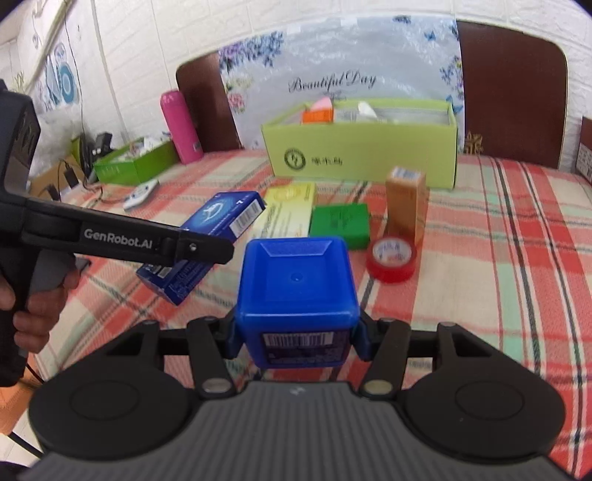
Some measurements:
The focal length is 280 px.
[INFO] the red tape roll at (x=391, y=256) breadth: 0.044 m
[INFO] the blue plastic box at (x=296, y=316) z-depth: 0.099 m
[INFO] object width the blue plastic box at (x=296, y=316): 0.047 m
[INFO] est. distance the pink bottle at (x=173, y=106) to the red tape roll at (x=391, y=256): 0.590 m
